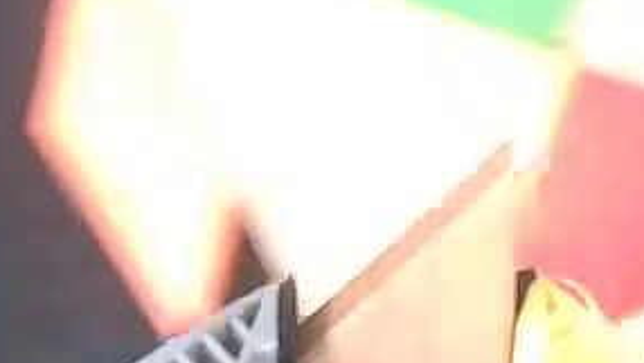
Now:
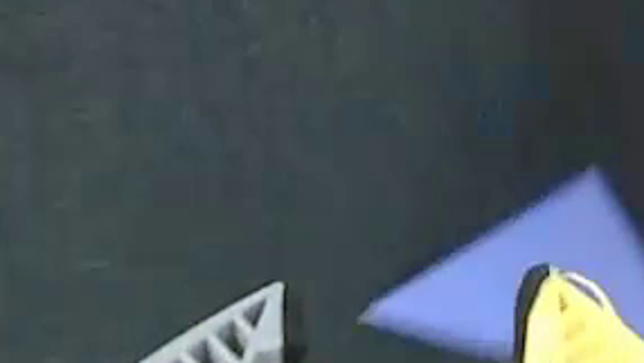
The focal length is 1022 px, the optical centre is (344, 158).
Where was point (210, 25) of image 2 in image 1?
out of view
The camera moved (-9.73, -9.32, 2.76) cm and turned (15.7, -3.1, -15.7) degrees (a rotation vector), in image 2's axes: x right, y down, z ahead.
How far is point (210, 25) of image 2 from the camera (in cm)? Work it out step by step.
Same point in image 1: out of view, so can't triangulate
Estimated depth ~ 18.6 cm
